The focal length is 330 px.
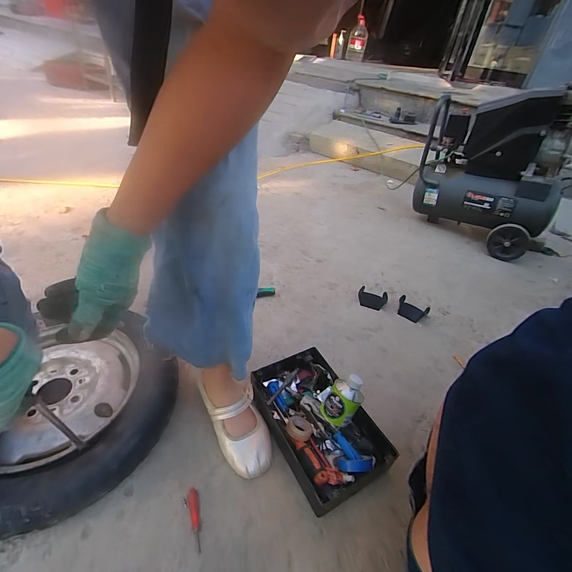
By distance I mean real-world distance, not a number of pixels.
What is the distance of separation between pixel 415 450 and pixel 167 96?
28.32 inches

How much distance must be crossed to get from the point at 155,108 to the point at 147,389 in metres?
0.489

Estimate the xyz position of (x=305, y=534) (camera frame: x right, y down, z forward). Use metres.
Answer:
(0.033, 0.408, 0.538)

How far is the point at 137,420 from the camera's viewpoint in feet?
1.909

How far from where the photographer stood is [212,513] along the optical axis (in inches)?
21.77

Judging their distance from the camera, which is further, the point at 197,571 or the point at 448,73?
the point at 448,73

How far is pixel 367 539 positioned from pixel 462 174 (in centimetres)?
120.3

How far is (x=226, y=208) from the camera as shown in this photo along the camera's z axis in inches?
14.87

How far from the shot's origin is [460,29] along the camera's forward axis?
6.794ft

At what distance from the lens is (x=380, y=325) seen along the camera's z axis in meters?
0.954

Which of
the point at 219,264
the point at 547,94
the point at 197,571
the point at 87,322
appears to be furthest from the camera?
the point at 547,94

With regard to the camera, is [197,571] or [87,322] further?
[197,571]

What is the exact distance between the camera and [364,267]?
1.192 m

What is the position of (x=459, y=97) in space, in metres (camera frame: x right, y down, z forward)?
(1.129, -1.227, 2.135)

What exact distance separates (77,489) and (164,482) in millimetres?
140

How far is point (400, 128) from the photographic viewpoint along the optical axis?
1997mm

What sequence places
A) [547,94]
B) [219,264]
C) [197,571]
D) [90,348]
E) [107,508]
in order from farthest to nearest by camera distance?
1. [547,94]
2. [90,348]
3. [107,508]
4. [197,571]
5. [219,264]

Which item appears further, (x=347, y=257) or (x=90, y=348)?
(x=347, y=257)

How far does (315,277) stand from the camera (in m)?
1.115

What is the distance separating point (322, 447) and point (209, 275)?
43.4 centimetres

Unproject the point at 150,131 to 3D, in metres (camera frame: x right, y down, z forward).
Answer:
(-0.131, -0.149, 0.317)

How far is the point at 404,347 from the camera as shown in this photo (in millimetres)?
882

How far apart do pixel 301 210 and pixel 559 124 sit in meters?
0.937
